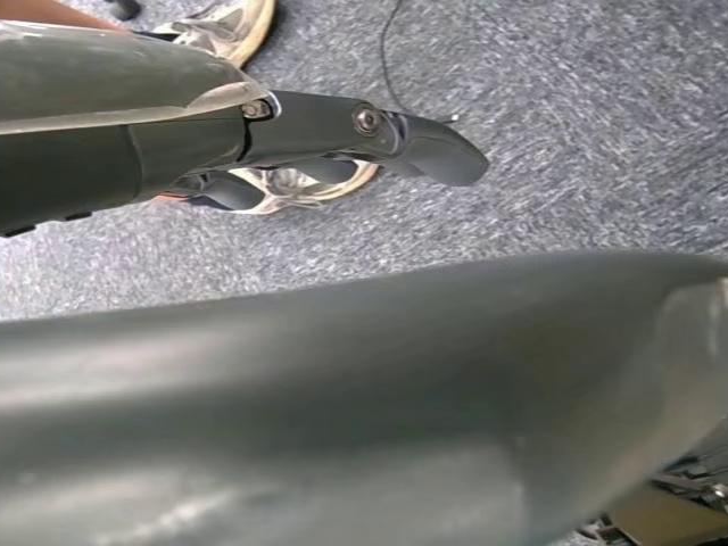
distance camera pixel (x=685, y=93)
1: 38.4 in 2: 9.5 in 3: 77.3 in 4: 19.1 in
4: 19.1 in
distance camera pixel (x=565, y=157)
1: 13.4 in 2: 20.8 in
2: 20.8 in
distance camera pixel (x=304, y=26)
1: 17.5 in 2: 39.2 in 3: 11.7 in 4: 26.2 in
4: 26.2 in
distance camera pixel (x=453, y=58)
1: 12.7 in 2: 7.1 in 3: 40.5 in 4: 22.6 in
4: 22.6 in
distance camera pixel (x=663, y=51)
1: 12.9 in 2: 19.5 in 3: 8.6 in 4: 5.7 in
2: 19.5 in
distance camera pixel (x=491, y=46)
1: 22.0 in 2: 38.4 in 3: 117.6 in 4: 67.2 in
1: 22.0 in
